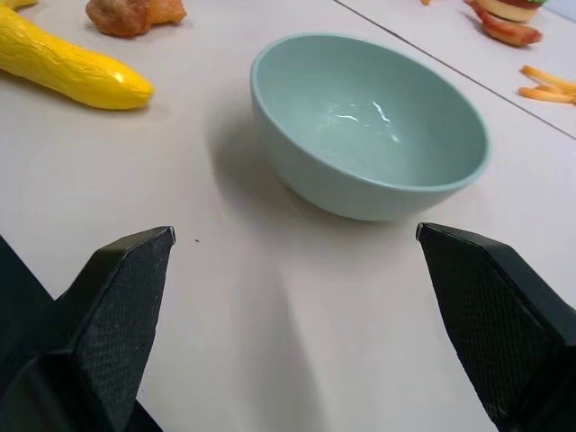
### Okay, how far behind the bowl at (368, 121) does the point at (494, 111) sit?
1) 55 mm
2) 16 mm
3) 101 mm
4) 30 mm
3

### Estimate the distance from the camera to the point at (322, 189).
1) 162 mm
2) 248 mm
1

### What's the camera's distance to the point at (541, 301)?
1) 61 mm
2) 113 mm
1

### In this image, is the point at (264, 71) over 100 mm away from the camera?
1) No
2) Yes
2

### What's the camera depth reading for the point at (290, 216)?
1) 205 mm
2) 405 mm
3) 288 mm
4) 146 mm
1

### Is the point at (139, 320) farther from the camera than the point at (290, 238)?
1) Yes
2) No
2

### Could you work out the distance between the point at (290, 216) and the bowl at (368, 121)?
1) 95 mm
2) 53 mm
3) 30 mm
1

